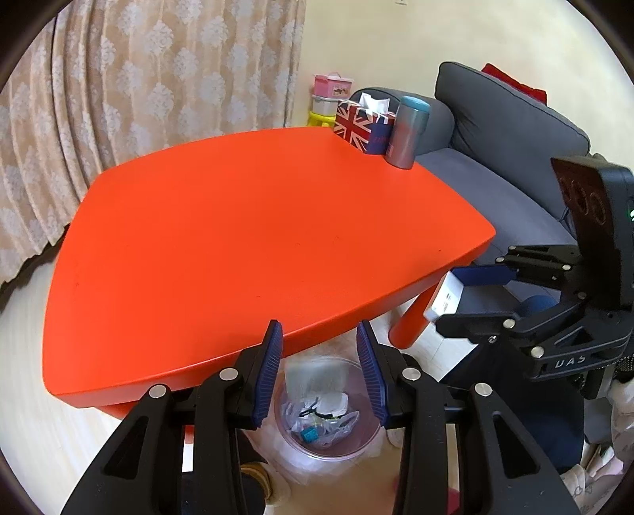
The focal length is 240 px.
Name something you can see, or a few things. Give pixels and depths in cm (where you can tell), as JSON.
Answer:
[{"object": "clear round plastic bin", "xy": [325, 444]}, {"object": "grey sofa", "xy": [511, 131]}, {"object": "teal lid", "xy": [415, 103], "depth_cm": 37.0}, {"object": "glossy orange table", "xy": [254, 242], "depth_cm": 27.4}, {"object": "Union Jack tissue box", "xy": [357, 129], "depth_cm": 49.6}]

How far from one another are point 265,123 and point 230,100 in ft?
1.033

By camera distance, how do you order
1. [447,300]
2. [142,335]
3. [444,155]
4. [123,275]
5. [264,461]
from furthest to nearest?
[444,155], [264,461], [123,275], [142,335], [447,300]

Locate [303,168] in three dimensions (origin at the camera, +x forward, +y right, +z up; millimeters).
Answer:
(413, -30, 181)

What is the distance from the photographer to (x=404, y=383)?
0.073m

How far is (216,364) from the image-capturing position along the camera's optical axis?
7.14 inches

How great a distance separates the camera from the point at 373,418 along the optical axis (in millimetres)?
422

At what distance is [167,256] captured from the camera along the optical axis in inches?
9.51

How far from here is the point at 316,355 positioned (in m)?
0.681

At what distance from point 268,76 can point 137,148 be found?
809 mm

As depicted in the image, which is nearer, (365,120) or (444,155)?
(365,120)

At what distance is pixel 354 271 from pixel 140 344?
23.2 cm

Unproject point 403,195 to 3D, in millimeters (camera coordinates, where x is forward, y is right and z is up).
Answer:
(396, 146, 127)

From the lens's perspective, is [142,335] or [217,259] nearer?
[142,335]

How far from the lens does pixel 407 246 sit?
0.998 feet

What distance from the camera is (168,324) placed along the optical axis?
0.625 ft

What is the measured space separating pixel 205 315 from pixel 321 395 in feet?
1.445

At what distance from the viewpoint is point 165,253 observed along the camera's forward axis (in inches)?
9.59
